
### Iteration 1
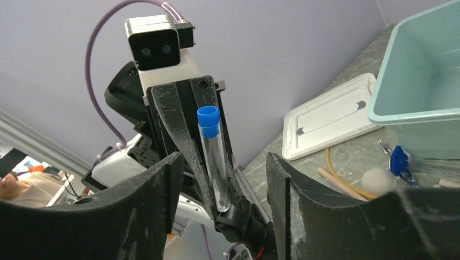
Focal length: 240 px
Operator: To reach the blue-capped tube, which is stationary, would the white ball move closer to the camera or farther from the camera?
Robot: Closer
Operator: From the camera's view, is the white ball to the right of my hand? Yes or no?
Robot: Yes
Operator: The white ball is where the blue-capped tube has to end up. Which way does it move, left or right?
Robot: Right
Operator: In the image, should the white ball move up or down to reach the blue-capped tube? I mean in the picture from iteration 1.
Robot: Up

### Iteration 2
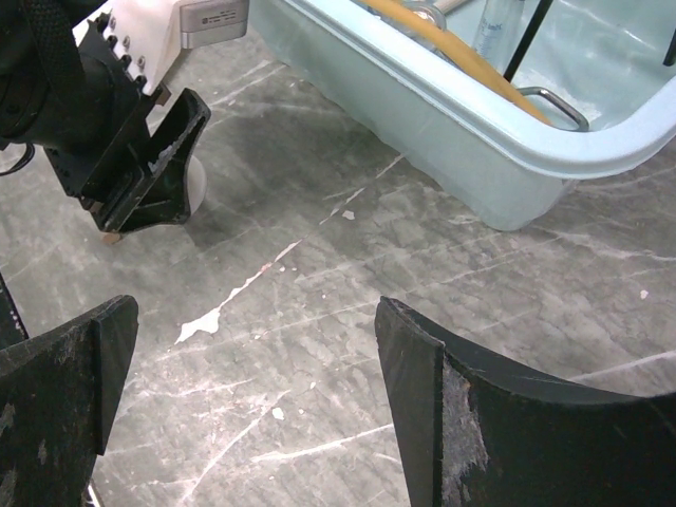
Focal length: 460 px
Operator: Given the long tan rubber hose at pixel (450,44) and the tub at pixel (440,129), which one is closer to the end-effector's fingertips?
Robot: The tub
